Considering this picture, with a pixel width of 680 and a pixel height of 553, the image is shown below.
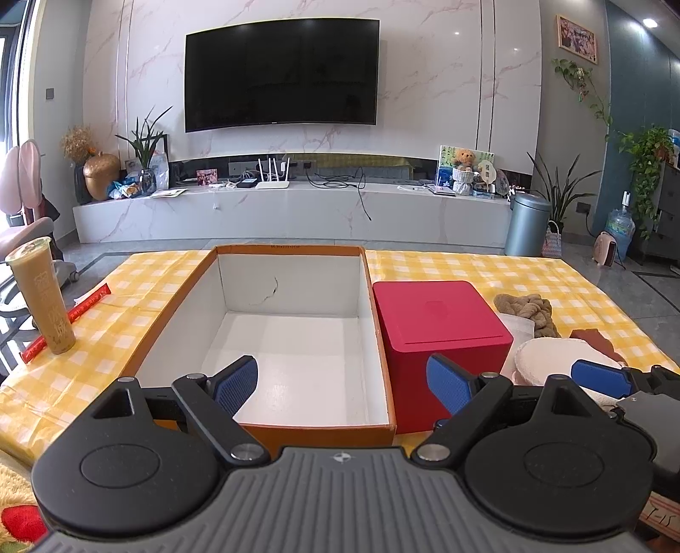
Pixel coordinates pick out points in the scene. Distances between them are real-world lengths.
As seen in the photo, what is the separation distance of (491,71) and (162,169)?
7.222 ft

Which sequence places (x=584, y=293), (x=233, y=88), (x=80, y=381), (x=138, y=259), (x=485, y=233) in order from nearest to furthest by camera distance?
1. (x=80, y=381)
2. (x=584, y=293)
3. (x=138, y=259)
4. (x=233, y=88)
5. (x=485, y=233)

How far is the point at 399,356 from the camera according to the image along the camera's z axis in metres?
0.243

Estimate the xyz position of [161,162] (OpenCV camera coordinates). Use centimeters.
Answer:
(-117.3, -78.8, 173.5)

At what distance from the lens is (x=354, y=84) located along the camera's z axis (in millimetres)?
1522

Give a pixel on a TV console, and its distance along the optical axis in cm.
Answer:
(297,209), 171.7 cm

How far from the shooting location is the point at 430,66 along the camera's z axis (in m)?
1.529

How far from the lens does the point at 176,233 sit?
176.6 cm

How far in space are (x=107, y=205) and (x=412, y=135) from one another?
2008 mm

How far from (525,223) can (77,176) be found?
2.907 metres

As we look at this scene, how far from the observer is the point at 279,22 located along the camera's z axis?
4.318 ft

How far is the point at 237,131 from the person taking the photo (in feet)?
5.641

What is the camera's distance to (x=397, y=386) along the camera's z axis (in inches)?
10.27

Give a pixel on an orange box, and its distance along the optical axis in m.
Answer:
(272, 429), 0.176 m

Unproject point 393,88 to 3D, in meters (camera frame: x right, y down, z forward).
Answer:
(0.302, -1.145, 1.611)

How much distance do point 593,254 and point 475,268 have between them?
1.941 meters

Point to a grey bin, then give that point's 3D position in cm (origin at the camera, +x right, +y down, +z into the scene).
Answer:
(527, 229), at (105.2, -30.5, 157.5)

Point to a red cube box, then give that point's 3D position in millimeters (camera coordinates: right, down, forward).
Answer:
(437, 323), at (86, 35, 276)

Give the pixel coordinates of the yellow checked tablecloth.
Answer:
(131, 306)

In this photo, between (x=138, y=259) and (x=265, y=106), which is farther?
(x=265, y=106)

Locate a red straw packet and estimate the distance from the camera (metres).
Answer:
[91,300], 0.459 metres

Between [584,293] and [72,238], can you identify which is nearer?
[584,293]

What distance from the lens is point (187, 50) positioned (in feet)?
4.444
